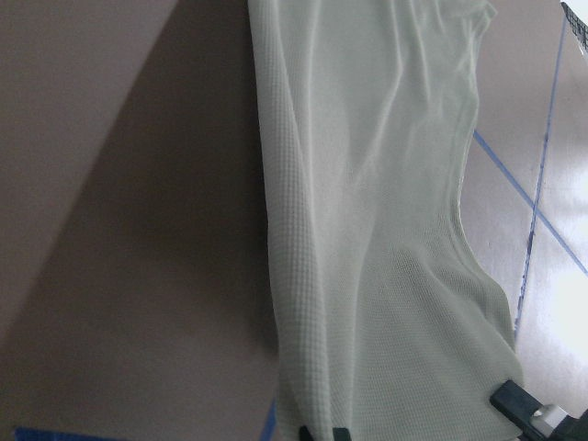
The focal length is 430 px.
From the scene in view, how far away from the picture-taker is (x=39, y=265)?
21.0cm

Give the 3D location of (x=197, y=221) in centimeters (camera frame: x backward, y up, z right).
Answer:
(-26.6, 0.1, -6.1)

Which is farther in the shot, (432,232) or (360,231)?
(432,232)

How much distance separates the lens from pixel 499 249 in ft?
1.863

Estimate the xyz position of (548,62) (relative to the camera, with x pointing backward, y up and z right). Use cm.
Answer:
(-71.3, 27.0, 42.5)

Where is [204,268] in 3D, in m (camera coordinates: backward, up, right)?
(-0.269, -0.029, -0.057)

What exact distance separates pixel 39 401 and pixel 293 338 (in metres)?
0.139

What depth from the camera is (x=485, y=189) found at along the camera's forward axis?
1.788ft

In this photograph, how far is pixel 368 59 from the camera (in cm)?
38.3

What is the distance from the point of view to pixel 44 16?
0.703 ft

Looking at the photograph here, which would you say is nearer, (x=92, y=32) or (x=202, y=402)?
(x=92, y=32)

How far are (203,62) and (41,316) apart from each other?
173 mm

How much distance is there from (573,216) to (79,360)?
84.0 centimetres

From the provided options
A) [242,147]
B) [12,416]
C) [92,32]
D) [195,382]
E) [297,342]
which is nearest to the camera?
[297,342]

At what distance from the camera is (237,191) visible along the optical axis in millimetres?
286

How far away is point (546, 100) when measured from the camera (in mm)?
702

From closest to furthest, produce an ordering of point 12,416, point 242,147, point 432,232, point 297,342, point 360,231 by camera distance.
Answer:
point 297,342 < point 12,416 < point 242,147 < point 360,231 < point 432,232

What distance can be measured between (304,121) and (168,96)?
0.102 metres

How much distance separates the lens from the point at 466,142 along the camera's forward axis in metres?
0.493

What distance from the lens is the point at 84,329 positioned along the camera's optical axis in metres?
0.223

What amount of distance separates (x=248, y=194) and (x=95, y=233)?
0.333 feet

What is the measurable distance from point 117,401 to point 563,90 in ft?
2.801
